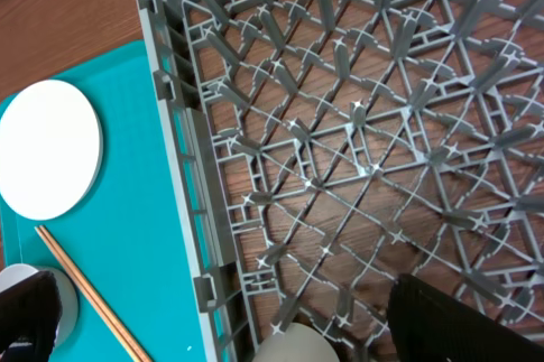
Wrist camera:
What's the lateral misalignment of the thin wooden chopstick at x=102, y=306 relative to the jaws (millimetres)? For the thin wooden chopstick at x=102, y=306: 147 millimetres left.
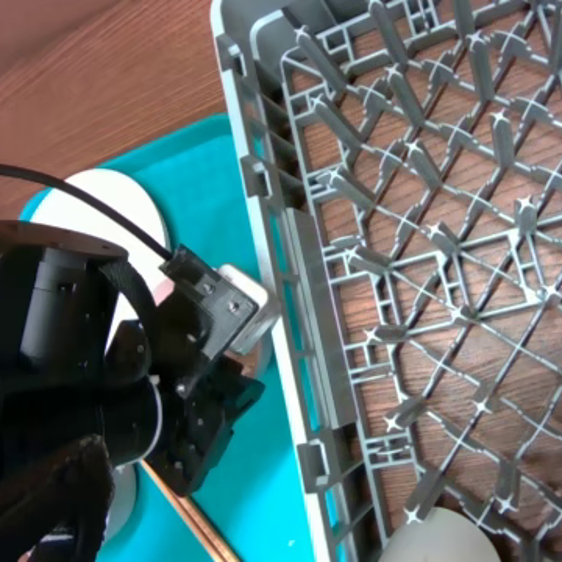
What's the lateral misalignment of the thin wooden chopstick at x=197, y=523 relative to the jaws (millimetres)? For the thin wooden chopstick at x=197, y=523: 120 millimetres left.
